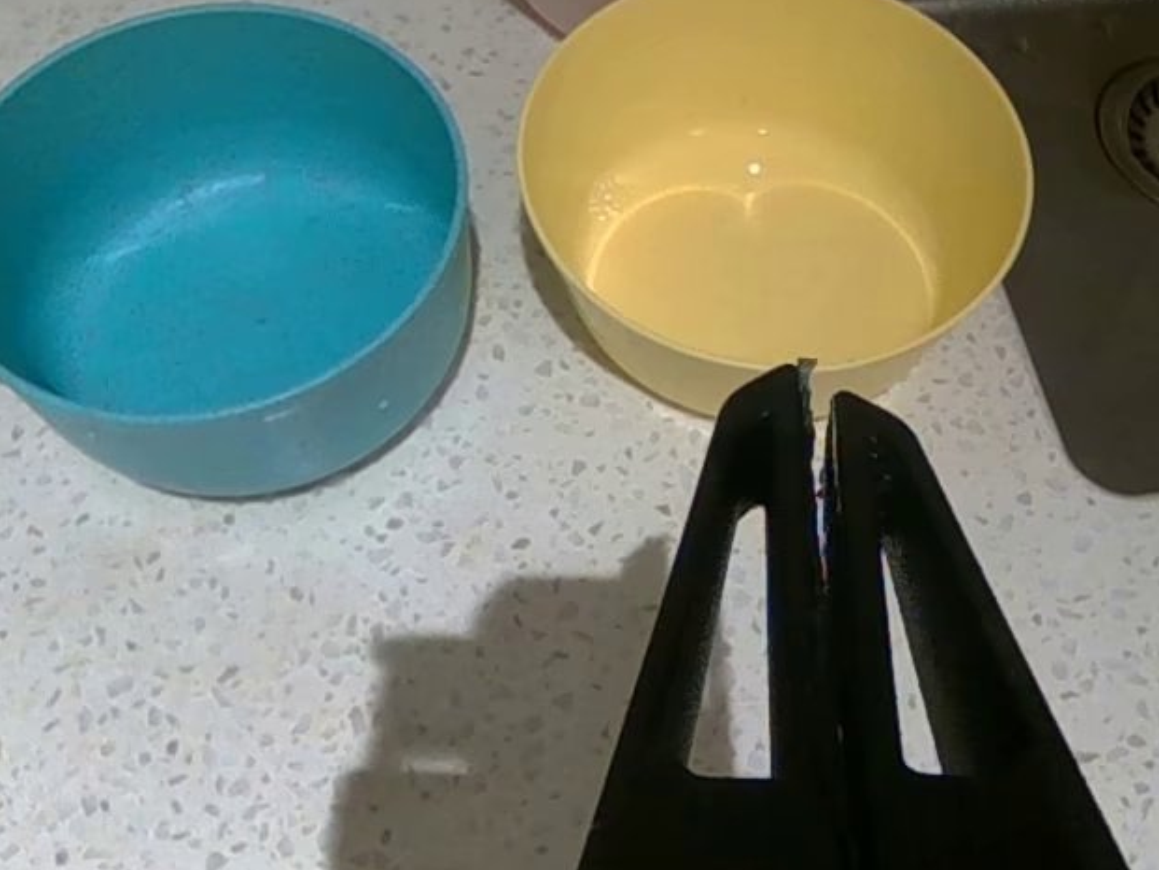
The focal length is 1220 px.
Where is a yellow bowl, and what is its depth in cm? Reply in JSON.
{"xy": [769, 137], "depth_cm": 32.9}
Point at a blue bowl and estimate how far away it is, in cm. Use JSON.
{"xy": [198, 215], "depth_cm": 31.1}
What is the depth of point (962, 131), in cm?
30.0
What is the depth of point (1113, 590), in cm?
28.2
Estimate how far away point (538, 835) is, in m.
0.25
